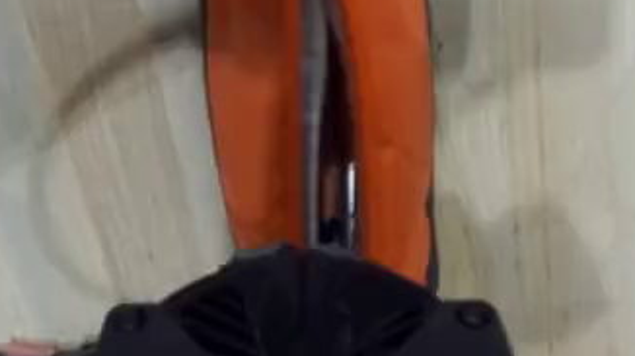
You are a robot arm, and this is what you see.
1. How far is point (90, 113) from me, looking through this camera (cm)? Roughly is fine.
Somewhere near 30cm.
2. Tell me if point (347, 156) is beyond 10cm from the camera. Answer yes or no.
Yes
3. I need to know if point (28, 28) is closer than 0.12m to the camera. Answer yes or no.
No
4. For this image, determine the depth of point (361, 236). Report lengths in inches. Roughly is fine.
Approximately 9in.
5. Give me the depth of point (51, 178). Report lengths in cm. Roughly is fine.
Approximately 30cm.
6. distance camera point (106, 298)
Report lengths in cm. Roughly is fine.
It's roughly 32cm from the lens.
